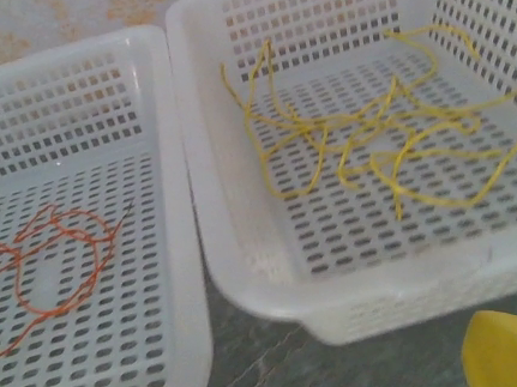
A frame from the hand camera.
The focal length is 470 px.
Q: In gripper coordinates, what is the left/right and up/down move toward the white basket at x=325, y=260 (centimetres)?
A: right 6.1 centimetres / down 11.4 centimetres
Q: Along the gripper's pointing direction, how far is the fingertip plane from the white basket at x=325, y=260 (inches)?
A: 6.6 inches
